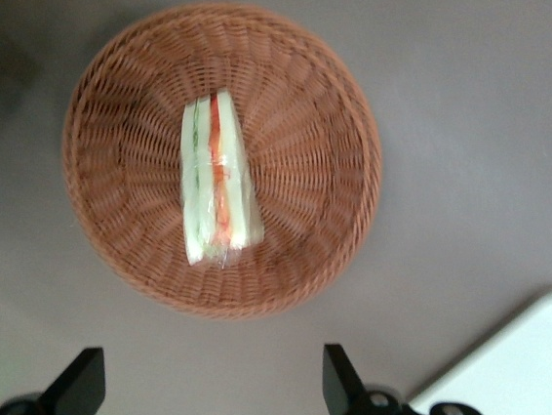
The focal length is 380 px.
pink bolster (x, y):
Not in the image.
sandwich (x, y):
column 216, row 180
